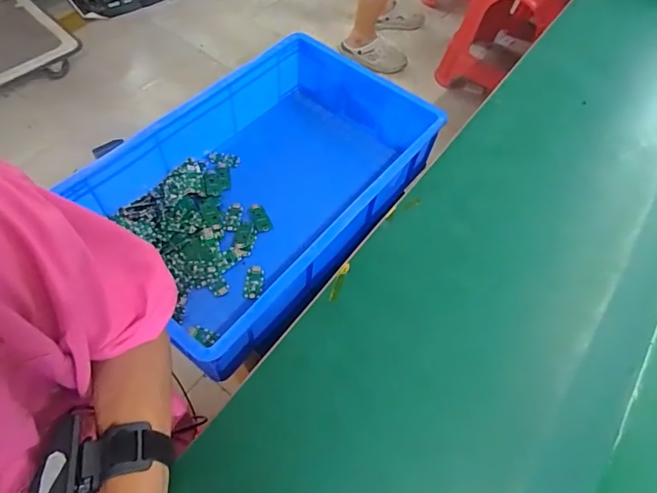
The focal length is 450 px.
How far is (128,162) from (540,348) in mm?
705

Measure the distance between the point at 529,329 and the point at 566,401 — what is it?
76 millimetres

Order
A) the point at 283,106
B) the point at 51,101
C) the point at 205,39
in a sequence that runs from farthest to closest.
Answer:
the point at 205,39 > the point at 51,101 > the point at 283,106

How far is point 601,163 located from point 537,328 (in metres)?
0.265

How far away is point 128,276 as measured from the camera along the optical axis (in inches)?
13.16

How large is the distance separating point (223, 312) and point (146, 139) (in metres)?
0.335

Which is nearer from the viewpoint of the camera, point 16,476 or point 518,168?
point 16,476

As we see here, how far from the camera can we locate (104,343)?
34.2cm

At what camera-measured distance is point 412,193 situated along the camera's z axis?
555 mm

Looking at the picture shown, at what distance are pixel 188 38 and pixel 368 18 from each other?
0.715m

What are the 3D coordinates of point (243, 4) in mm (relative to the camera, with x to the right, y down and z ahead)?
(-349, -996, 1870)

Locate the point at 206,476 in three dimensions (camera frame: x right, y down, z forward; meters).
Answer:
(-0.103, 0.195, 0.384)

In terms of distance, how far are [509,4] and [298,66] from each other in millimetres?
1284

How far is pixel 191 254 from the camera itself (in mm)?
817

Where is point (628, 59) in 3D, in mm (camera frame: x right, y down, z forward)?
(484, -302, 733)

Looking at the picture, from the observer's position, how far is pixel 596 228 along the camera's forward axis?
535 mm

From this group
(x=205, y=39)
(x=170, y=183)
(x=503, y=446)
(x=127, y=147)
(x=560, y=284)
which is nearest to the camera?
(x=503, y=446)

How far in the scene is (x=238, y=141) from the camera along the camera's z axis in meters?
1.001

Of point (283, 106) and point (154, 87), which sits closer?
point (283, 106)

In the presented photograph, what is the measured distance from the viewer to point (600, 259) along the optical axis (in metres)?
0.515

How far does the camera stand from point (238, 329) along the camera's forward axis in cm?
63.7

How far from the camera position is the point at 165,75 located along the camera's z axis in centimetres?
167.0

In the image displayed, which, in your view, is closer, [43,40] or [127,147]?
[127,147]
